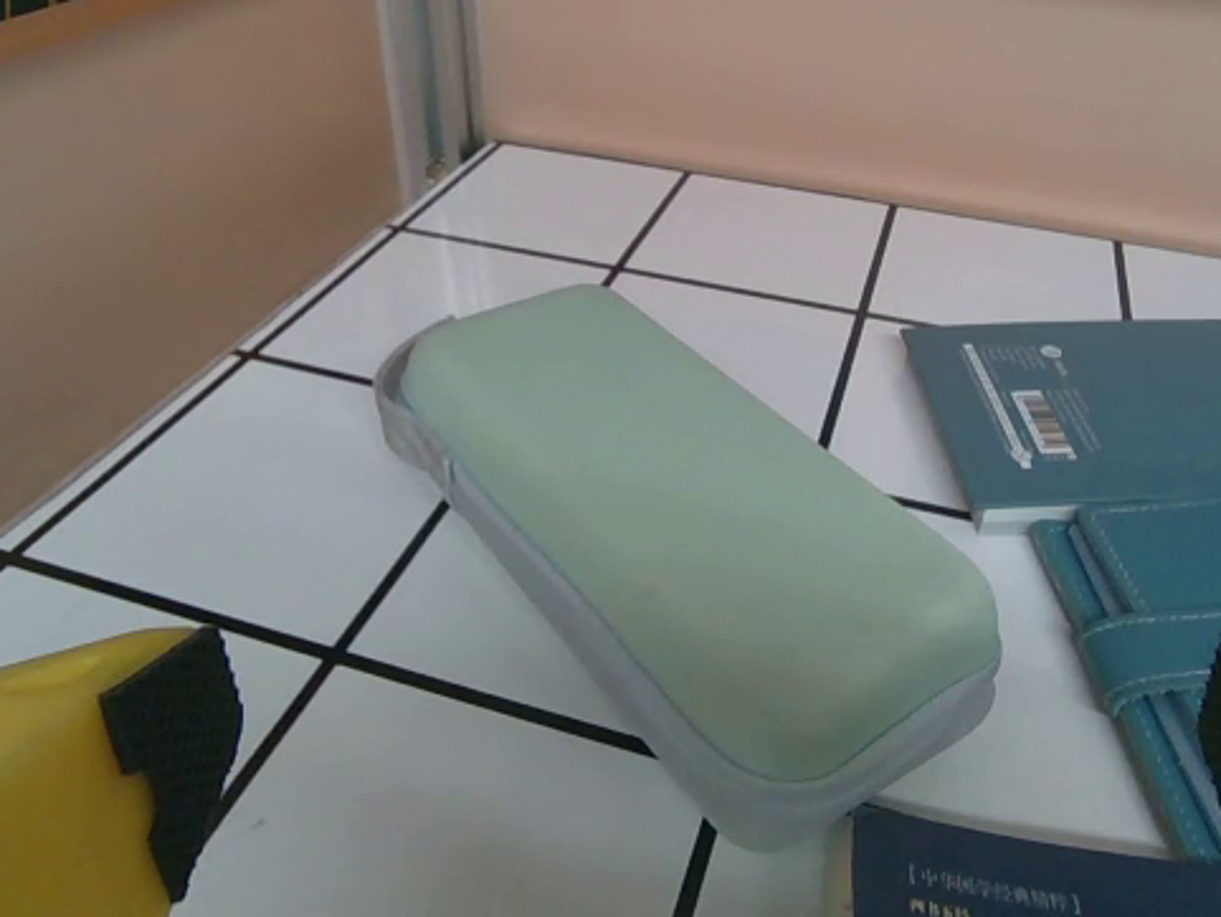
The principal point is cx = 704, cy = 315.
- Give three numbers, x, y, z, in centimeters: the position of the navy book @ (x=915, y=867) relative to the camera, with axes x forward, y right, z down.
= (18.9, 4.0, 10.5)
- If the camera's axes are x forward, y right, z down, what are the coordinates of the teal wallet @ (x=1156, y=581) relative to the camera, in centimeters?
= (25.5, 11.6, 6.8)
- In centimeters, what is the displacement from the camera's optical center to the teal notebook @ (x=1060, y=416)? Use the axes x forward, y right, z down.
= (31.5, 11.2, 3.2)
